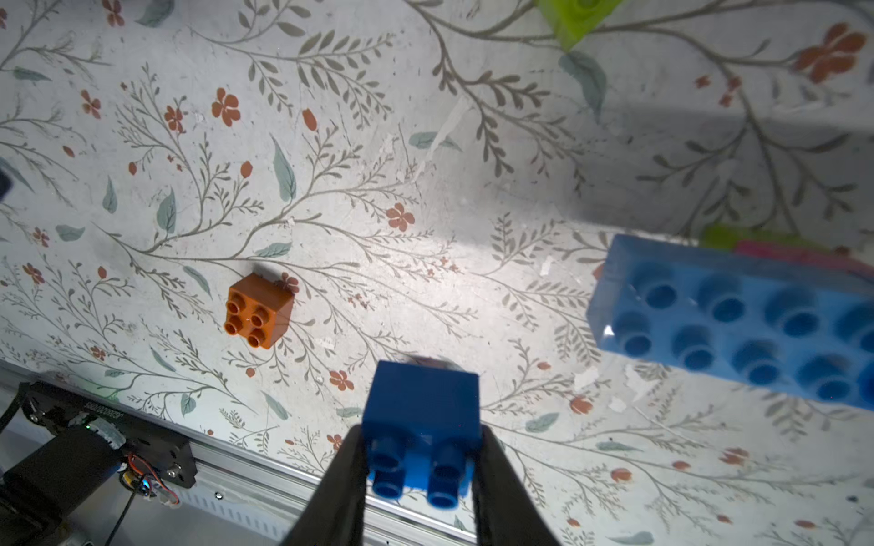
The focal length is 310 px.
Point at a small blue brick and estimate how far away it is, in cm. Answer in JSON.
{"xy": [420, 423], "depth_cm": 8.2}
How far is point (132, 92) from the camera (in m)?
0.168
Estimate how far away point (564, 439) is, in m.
0.190
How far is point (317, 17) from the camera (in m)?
0.133
